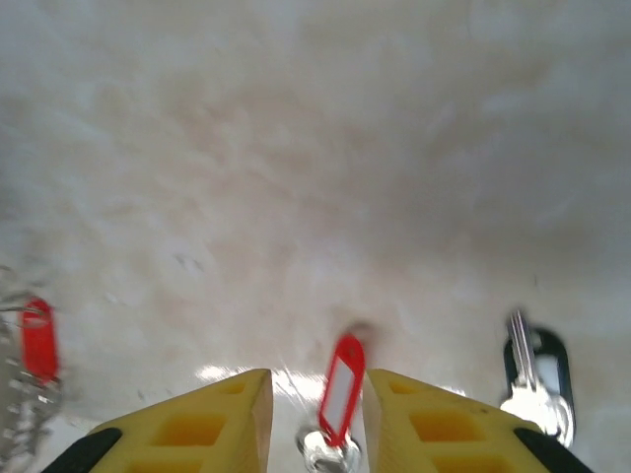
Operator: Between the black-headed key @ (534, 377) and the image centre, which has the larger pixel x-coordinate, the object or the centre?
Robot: the object
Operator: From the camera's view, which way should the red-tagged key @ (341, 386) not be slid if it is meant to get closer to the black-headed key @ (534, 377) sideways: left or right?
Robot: left
